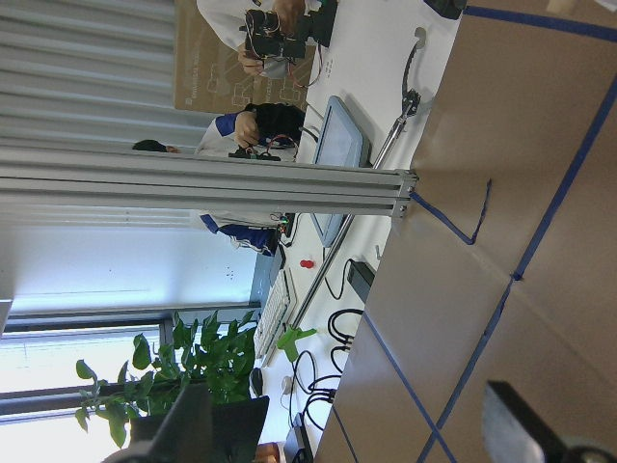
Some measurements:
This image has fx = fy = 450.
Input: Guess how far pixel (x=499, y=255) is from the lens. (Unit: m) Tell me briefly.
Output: The depth at pixel (x=499, y=255) is 0.492 metres.
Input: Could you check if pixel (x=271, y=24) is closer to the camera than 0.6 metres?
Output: Nope
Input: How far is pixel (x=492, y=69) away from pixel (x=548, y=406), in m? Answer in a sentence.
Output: Pixel (x=548, y=406) lies at a distance from pixel (x=492, y=69) of about 0.360 metres.
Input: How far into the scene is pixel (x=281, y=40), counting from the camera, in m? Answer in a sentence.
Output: From the look of it, pixel (x=281, y=40) is 1.134 metres from the camera.
